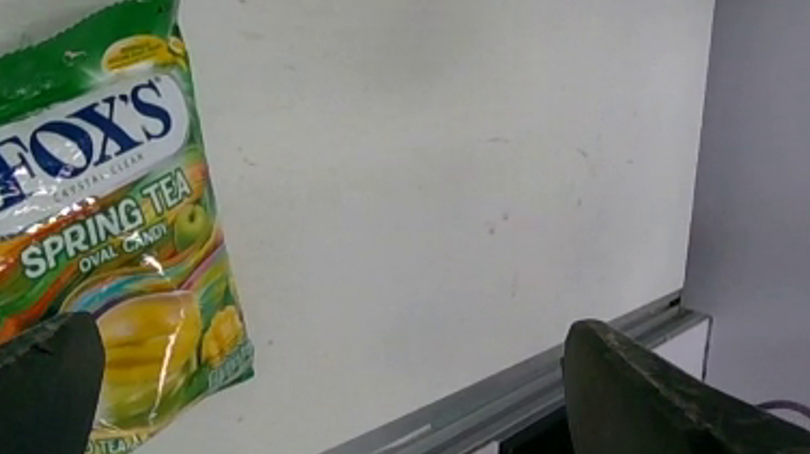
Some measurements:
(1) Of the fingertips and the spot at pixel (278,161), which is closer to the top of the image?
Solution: The spot at pixel (278,161) is nearer the top of the image than the fingertips.
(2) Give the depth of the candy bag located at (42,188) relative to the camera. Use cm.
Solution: I'd estimate 26.1 centimetres.
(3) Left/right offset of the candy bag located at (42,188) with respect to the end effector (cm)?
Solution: 9.3 centimetres to the left, approximately.
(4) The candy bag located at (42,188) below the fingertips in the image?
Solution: No.
